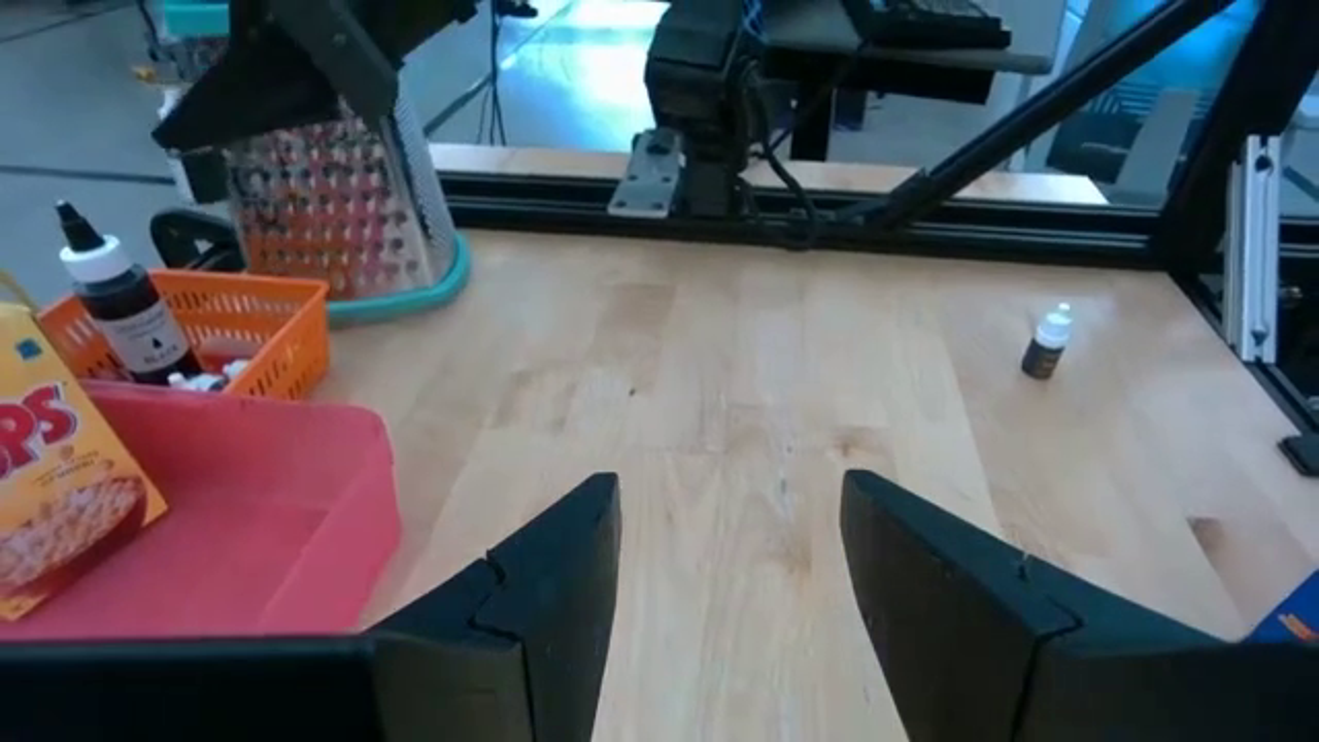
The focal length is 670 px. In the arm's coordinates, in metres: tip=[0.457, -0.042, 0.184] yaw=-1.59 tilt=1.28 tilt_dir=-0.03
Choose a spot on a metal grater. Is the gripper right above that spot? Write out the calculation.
Metal grater: pixel (330, 196)
Where the gripper would land: below the image
Error right in the image ≈ -0.235 m
Error up in the image ≈ 0.356 m
Image right, in the arm's axes = (cos(yaw), sin(yaw)) = (cos(-1.59), sin(-1.59)) = (-0.019, -1.000)
Image up, in the arm's axes = (-sin(yaw), cos(yaw)) = (1.000, -0.019)
Move = error right · image right + error up · image up = -0.235 · (-0.019, -1.000) + 0.356 · (1.000, -0.019) = (0.360, 0.228) m
Goal = tip + move = (0.457, -0.042) + (0.360, 0.228) = (0.817, 0.186) m
Length of the move = √(0.360² + 0.228²) = 0.426 m
Lined up (within 0.02 m)? 0.426 ≥ 0.02, so no
